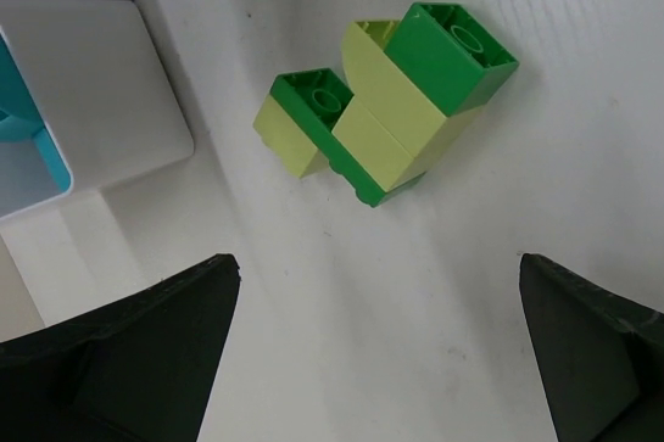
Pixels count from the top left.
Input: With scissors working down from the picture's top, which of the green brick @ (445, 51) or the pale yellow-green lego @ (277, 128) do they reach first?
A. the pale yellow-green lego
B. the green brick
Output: B. the green brick
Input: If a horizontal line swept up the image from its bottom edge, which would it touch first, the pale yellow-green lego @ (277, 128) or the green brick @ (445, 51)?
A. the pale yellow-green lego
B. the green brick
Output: A. the pale yellow-green lego
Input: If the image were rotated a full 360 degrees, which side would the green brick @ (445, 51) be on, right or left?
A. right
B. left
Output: A. right
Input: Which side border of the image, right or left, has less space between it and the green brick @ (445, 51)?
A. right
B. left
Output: A. right
